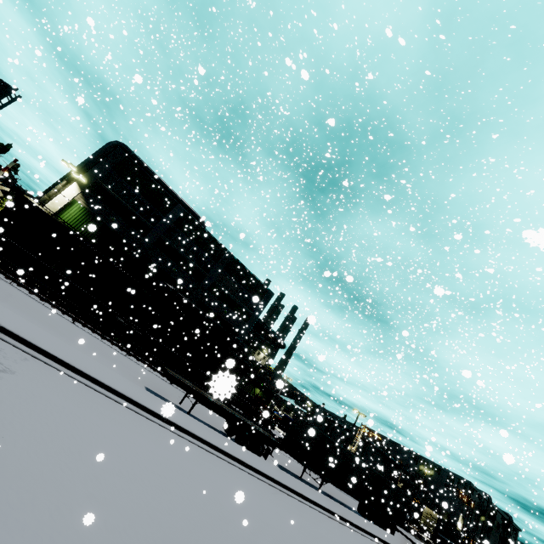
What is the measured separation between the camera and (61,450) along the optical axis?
19.2 feet

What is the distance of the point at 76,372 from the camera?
1034 cm

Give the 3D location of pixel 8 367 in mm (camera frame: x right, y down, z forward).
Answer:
(-7376, 2672, 7602)

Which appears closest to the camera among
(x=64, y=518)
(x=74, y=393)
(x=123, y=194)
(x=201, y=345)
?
(x=64, y=518)

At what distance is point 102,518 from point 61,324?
15.5 meters

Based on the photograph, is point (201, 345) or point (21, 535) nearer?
point (21, 535)

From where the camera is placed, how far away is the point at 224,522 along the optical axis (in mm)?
7531

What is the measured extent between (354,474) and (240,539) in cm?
2065

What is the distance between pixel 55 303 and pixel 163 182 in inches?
695

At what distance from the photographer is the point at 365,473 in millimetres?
24016

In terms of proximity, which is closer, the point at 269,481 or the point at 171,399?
the point at 269,481

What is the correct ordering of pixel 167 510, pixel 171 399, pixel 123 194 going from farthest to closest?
pixel 123 194, pixel 171 399, pixel 167 510

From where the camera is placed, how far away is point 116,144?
29.4 meters

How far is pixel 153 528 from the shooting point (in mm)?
5457

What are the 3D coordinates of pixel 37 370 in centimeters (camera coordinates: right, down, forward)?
(-748, 314, 869)

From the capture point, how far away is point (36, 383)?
7801 millimetres

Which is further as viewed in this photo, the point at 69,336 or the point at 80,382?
the point at 69,336

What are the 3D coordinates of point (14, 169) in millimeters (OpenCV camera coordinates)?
(-74927, -29748, 79000)

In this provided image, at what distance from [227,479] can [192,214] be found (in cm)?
2851

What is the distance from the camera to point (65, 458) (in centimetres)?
565

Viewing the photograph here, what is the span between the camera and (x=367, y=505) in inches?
938

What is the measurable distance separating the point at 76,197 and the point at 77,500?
29243mm

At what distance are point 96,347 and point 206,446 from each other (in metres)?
10.3
